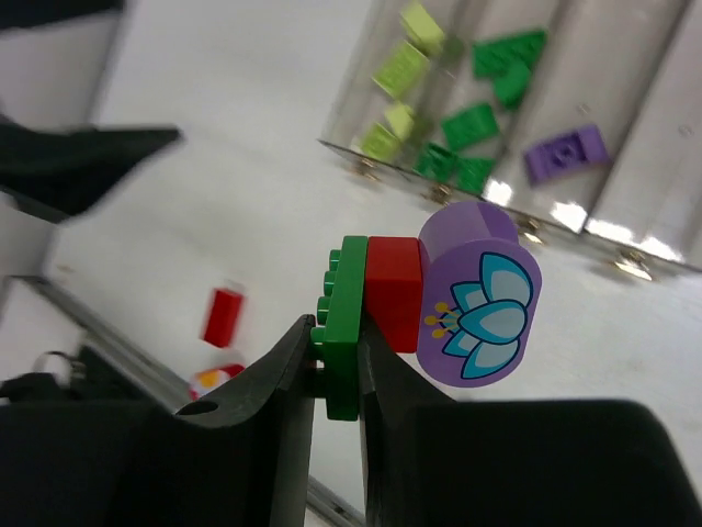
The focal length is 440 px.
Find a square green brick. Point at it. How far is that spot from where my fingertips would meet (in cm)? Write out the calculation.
Where the fingertips would meet: at (337, 322), depth: about 14.9 cm
Square green brick: at (406, 66), depth: about 41.8 cm
Ahead = object depth - fingertip depth = 41.8 - 14.9 = 26.9 cm
Right of the fingertips: about 5.7 cm
Down from the fingertips: about -21.3 cm
Distance = sqrt(ahead^2 + right^2 + down^2) = sqrt(26.9^2 + 5.7^2 + (-21.3)^2) = 34.8 cm
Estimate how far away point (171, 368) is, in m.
0.553
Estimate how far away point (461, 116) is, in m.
0.396
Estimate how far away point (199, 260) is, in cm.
54.1
